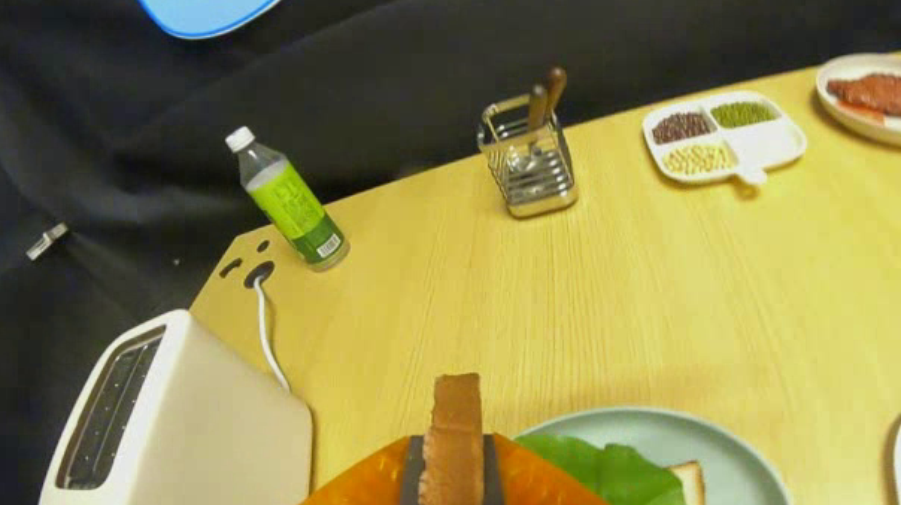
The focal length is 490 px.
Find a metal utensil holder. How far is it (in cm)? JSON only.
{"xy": [527, 157], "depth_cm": 45.6}
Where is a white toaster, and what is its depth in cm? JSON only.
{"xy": [172, 447], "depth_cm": 20.2}
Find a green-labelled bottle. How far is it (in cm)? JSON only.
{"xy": [291, 203], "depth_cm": 52.3}
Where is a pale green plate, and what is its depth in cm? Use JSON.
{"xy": [746, 501], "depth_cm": 19.0}
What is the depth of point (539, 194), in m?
0.466
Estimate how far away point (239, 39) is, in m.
0.569
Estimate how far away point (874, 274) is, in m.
0.259
